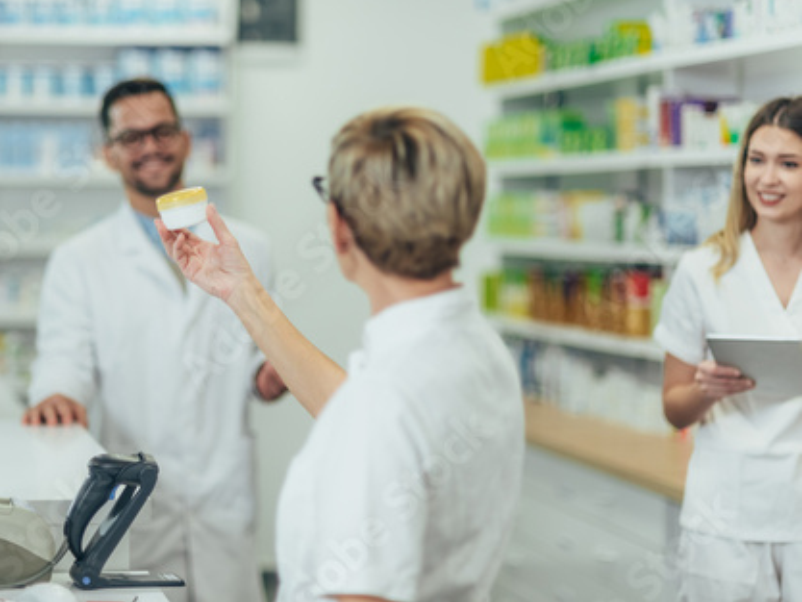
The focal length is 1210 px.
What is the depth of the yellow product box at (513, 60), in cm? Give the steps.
Edges: (480, 57), (545, 57)
Actual span ≈ 29.8 cm
Span in pixels = 545 - 480 = 65 px
Depth = focal length * actual span / span in pixels = 1210 * 29.8 / 65 = 554.7 cm
